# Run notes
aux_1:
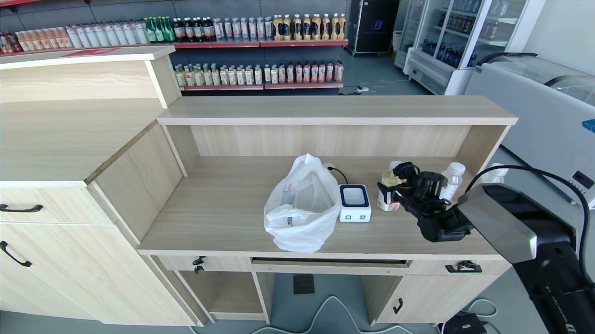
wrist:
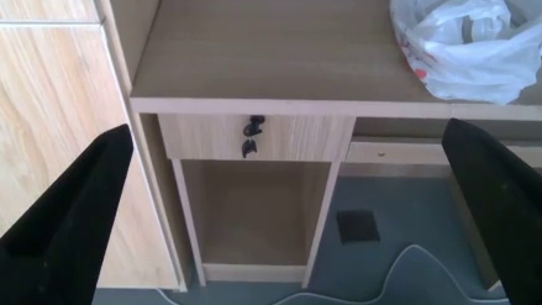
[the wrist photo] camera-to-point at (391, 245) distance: 107.4 cm
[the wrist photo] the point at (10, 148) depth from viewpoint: 56.2 cm
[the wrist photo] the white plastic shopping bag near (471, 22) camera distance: 51.5 cm
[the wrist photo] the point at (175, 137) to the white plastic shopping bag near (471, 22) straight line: 41.5 cm
